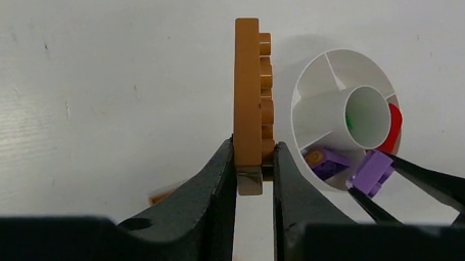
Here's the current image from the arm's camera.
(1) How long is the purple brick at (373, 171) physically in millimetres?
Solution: Maybe 32 millimetres.
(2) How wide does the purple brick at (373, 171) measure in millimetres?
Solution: About 20 millimetres, judging by the image.
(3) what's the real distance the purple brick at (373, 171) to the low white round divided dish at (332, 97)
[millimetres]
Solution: Approximately 119 millimetres.
